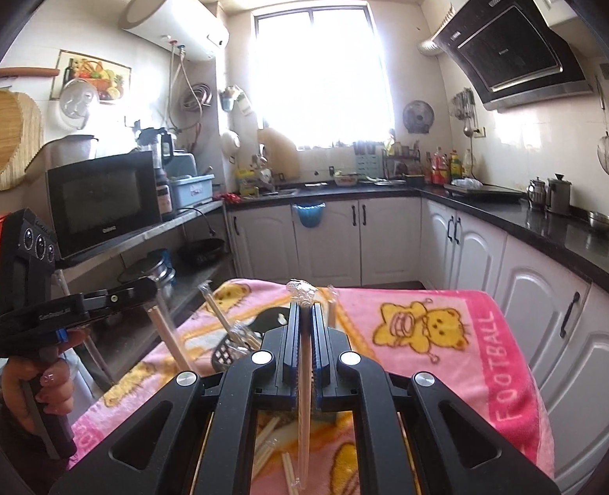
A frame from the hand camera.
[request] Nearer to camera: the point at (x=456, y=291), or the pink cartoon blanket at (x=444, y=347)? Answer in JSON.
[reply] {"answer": "pink cartoon blanket at (x=444, y=347)"}
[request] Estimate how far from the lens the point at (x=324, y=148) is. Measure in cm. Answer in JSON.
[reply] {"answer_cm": 188}
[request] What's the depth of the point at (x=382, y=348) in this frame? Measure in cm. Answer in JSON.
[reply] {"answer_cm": 42}
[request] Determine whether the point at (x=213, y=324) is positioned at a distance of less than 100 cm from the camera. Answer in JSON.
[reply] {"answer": true}
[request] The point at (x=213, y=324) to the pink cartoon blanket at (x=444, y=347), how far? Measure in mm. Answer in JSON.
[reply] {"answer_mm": 536}
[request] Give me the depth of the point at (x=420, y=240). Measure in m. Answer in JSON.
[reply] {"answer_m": 1.45}
